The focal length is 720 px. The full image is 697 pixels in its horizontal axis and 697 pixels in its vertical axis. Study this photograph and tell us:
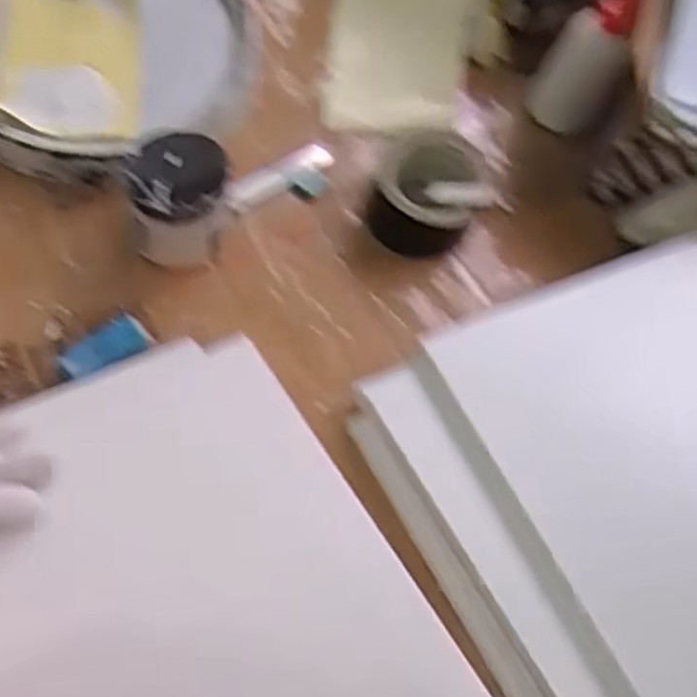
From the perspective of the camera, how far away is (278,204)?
0.642 m

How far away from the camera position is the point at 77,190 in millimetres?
610

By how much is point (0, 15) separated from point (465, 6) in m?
0.429

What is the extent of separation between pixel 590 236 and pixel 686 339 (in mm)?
133

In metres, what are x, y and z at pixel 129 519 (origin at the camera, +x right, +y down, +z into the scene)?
(-0.122, 0.096, 0.379)

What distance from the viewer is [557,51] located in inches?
27.61

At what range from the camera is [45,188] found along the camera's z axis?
0.607m

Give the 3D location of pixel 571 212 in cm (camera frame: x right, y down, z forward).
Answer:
(19.8, -12.1, 73.1)

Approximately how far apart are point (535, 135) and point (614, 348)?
0.719 ft

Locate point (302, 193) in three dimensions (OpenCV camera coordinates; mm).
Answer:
(-45, -134, 652)

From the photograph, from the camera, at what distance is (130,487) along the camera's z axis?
0.388 metres

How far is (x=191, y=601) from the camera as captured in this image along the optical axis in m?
0.380

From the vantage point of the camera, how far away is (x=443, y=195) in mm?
639

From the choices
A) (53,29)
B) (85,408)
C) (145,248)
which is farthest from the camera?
(53,29)

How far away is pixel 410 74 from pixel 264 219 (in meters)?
0.234

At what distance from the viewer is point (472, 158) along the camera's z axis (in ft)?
2.106

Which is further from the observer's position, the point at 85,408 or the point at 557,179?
the point at 557,179

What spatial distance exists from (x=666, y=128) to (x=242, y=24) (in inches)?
13.93

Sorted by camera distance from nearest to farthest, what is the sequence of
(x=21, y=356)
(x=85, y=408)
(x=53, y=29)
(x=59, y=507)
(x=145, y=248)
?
(x=59, y=507), (x=85, y=408), (x=21, y=356), (x=145, y=248), (x=53, y=29)

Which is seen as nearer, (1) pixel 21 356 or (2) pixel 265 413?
(2) pixel 265 413

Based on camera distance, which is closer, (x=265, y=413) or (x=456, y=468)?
(x=265, y=413)

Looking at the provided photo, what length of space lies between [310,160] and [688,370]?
377 millimetres

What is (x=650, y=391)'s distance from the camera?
0.703 metres
